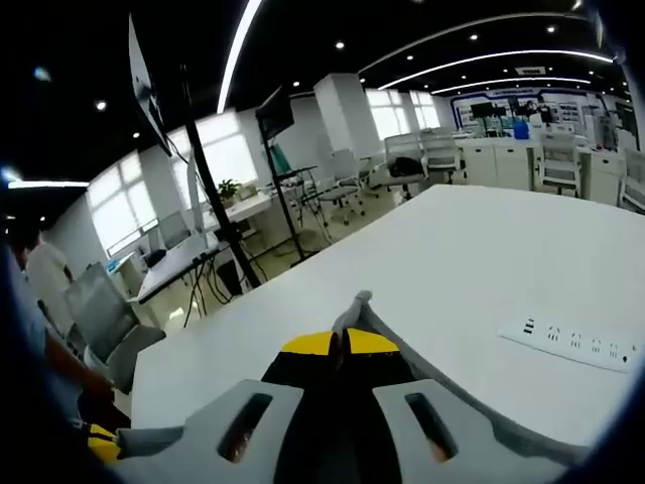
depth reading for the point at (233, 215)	1.77 m
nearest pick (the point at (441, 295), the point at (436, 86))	The point at (441, 295)
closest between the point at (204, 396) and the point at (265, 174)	The point at (204, 396)
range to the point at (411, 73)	4.00 m
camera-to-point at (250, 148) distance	4.11 m
